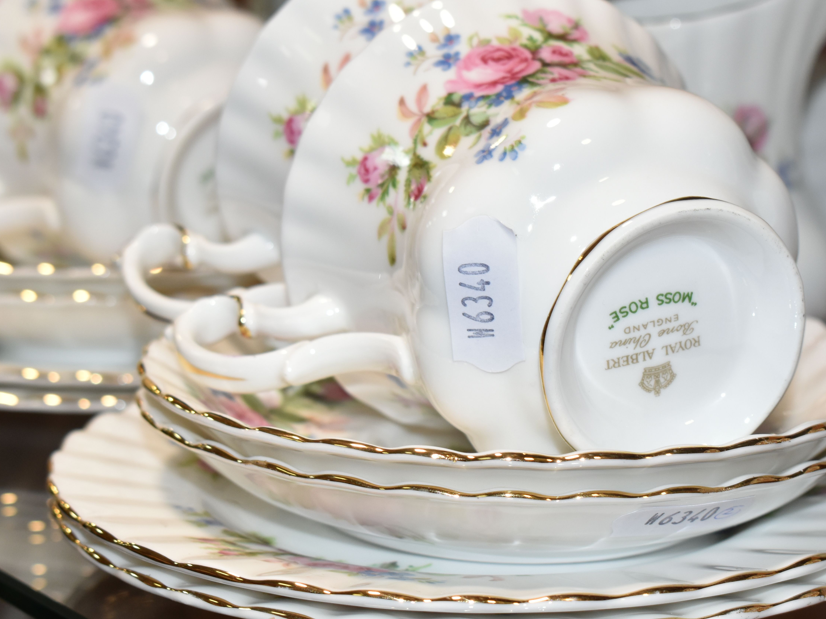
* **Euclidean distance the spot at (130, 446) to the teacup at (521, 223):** 10.7 cm.
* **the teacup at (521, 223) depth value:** 27.4 cm.
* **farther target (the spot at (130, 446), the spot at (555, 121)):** The spot at (130, 446).
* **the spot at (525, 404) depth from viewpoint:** 27.9 cm.
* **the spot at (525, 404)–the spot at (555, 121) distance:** 4.9 cm.
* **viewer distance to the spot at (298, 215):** 32.0 cm.
